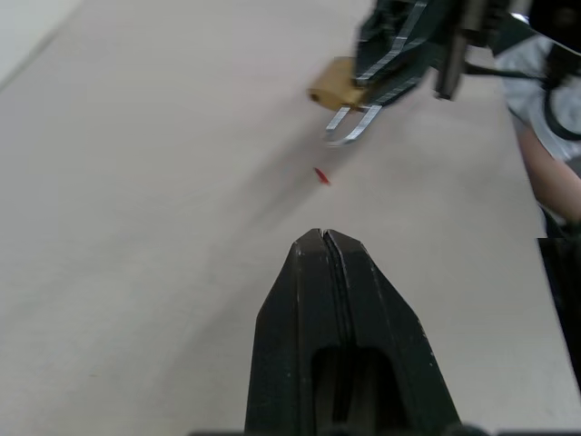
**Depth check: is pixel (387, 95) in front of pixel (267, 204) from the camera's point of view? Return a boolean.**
true

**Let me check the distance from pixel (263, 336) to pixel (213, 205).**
Roughly 154 mm.

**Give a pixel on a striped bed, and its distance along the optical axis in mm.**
I can't find the striped bed in this picture.

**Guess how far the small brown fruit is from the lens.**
There isn't a small brown fruit in this view.

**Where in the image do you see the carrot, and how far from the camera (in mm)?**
I can't find the carrot in this picture.

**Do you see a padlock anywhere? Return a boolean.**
true

